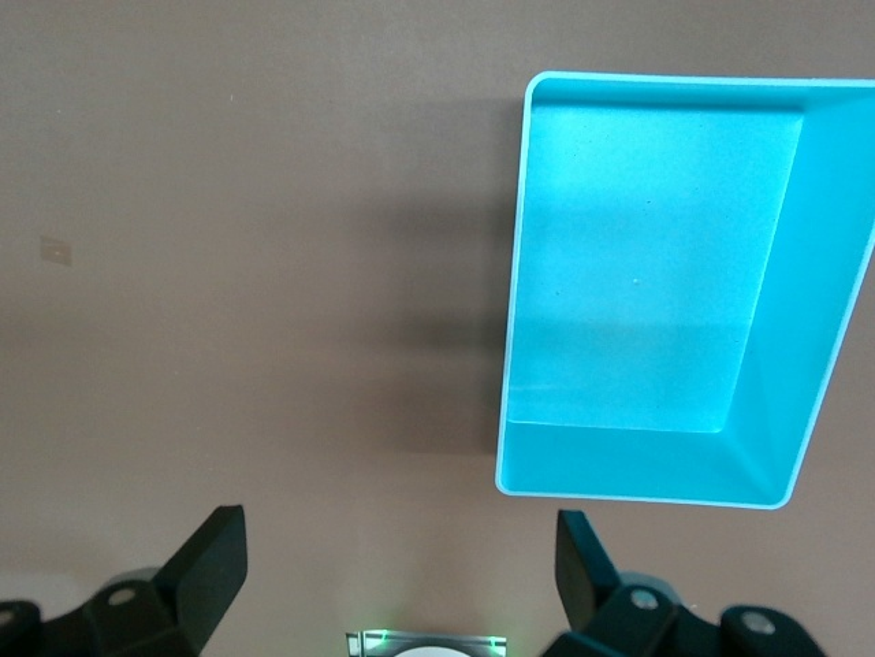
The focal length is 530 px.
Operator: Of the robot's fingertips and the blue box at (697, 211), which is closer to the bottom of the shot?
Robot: The robot's fingertips
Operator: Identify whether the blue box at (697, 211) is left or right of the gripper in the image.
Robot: Right
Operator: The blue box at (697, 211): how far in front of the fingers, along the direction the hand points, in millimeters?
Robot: 301 millimeters
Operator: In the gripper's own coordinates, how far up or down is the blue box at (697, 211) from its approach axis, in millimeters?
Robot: Up: 128 millimeters
